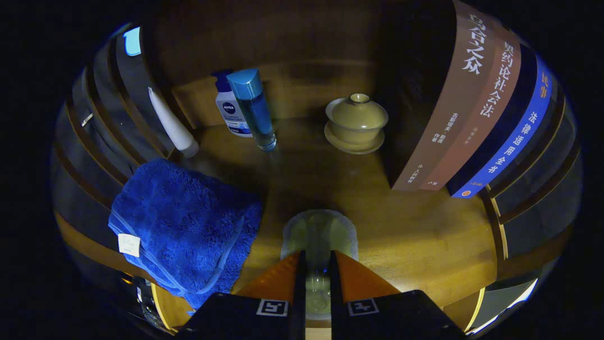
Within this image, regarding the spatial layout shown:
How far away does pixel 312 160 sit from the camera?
0.253m

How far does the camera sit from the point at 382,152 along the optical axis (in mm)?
248

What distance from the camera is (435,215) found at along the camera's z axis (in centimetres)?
17.7

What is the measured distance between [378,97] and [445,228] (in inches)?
9.30

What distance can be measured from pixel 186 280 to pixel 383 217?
22.1 cm

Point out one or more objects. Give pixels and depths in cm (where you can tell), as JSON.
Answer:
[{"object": "lidded cup", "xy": [356, 121], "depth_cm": 20.4}, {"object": "wooden countertop", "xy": [421, 238], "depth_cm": 16.3}, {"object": "blue towel", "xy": [185, 226], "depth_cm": 14.1}, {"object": "clear glass", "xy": [320, 228]}]

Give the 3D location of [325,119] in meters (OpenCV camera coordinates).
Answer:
(0.039, -0.100, 0.305)

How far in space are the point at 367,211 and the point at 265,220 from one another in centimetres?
11.9

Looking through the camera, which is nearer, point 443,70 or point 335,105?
point 443,70

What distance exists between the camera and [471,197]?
0.175m

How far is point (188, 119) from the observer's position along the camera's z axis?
318mm

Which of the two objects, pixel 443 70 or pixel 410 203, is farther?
pixel 410 203

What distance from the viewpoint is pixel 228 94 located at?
216 mm

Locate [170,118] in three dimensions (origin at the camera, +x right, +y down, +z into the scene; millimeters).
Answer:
(-200, -91, 215)

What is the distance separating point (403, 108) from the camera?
6.65 inches

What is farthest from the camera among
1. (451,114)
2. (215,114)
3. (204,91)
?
(215,114)

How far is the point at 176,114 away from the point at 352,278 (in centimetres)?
40.3

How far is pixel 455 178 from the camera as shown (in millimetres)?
176
